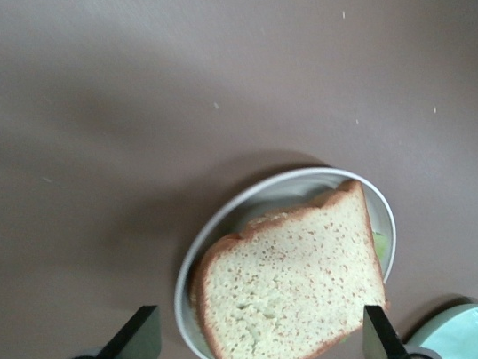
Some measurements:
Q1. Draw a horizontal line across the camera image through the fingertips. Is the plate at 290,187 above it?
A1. Yep

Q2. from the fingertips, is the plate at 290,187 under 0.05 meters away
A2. Nope

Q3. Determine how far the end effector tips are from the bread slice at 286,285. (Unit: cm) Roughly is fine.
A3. 10 centimeters

